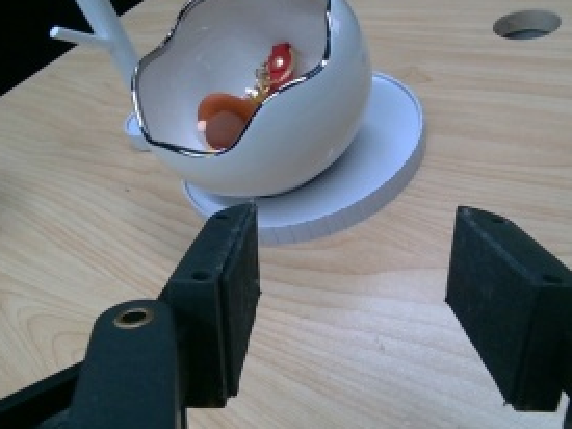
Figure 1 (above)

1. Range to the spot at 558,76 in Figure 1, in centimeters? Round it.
Around 29 centimetres.
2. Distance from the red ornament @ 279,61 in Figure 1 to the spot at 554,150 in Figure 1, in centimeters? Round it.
Around 18 centimetres.
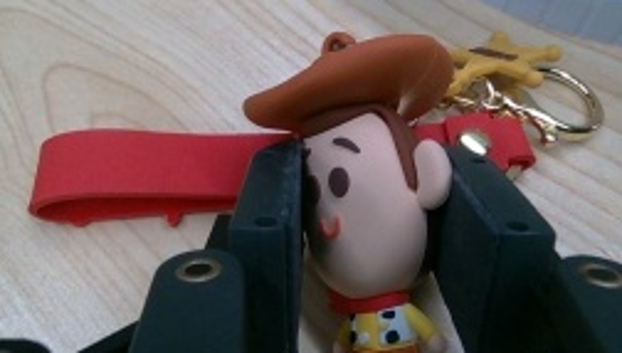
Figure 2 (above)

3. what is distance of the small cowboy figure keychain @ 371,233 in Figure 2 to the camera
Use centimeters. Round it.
Around 8 centimetres.
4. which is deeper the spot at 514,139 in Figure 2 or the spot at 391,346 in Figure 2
The spot at 514,139 in Figure 2.
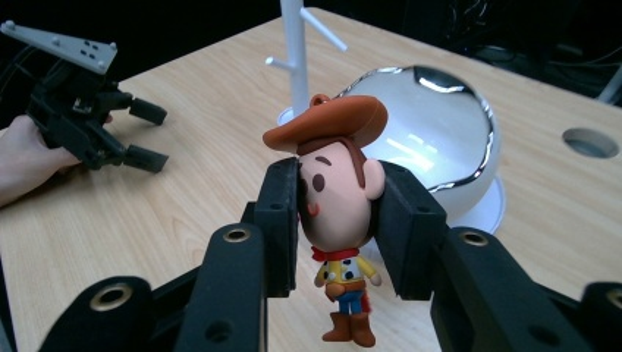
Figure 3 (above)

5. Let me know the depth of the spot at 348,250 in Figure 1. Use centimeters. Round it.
Around 24 centimetres.
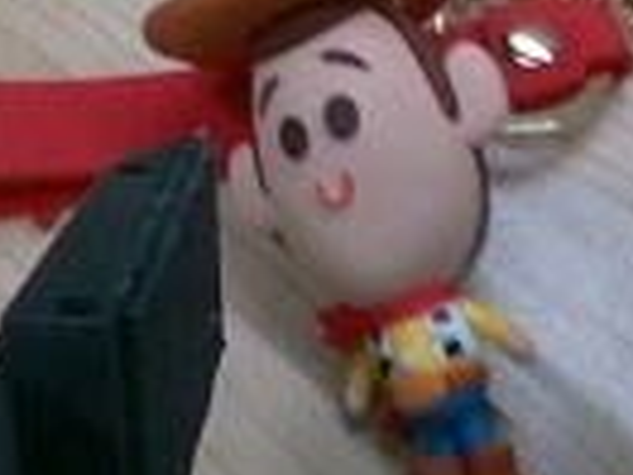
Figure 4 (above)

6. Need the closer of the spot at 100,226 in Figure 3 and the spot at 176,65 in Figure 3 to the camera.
The spot at 100,226 in Figure 3.
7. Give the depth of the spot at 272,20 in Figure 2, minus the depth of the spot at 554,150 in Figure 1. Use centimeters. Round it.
-10 centimetres.
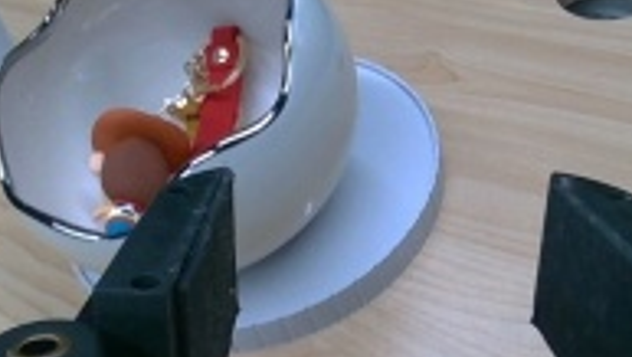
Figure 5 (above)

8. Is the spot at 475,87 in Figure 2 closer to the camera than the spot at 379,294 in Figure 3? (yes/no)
Yes.
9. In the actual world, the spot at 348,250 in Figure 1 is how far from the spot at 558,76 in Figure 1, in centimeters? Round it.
Around 19 centimetres.
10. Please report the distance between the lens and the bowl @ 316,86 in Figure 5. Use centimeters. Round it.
Around 22 centimetres.
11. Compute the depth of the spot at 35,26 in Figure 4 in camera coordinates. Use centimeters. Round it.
Around 16 centimetres.
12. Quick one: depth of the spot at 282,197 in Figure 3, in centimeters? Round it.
Around 8 centimetres.
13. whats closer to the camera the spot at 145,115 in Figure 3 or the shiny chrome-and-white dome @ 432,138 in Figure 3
The shiny chrome-and-white dome @ 432,138 in Figure 3.
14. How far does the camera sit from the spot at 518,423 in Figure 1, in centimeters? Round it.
Around 16 centimetres.
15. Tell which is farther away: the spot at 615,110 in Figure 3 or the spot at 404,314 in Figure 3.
The spot at 615,110 in Figure 3.
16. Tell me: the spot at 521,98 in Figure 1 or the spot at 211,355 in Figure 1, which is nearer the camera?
The spot at 211,355 in Figure 1.
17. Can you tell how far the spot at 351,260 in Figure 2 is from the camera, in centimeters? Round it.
Around 8 centimetres.
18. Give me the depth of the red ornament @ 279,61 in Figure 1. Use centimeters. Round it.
Around 31 centimetres.
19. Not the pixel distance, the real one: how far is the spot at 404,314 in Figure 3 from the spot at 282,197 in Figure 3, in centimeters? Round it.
Around 19 centimetres.
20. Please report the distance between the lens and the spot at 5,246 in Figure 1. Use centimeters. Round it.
Around 35 centimetres.
